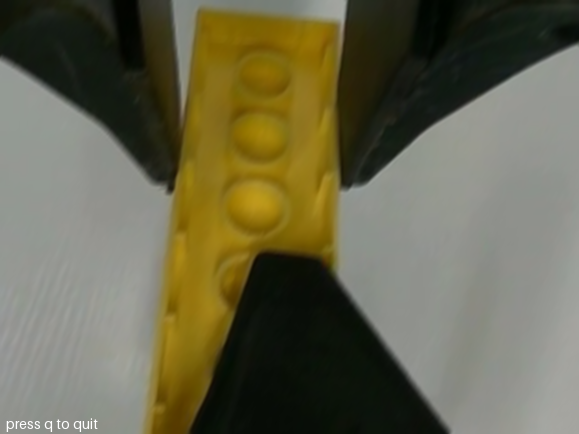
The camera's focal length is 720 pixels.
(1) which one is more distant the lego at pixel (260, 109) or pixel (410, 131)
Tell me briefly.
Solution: Probably the lego at pixel (260, 109).
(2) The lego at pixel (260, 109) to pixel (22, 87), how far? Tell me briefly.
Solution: Looks like 212 mm.
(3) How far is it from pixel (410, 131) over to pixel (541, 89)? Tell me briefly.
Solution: Around 264 mm.
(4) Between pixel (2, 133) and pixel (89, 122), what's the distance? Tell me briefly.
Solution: About 39 mm.
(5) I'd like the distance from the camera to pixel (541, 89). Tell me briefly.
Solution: Somewhere near 355 mm.
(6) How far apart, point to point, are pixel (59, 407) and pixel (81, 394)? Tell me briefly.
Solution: Approximately 11 mm.
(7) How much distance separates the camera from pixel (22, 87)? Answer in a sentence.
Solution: That's 320 mm.
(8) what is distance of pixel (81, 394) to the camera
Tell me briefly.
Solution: Somewhere near 315 mm.
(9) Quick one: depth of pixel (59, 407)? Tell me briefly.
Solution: About 313 mm from the camera.
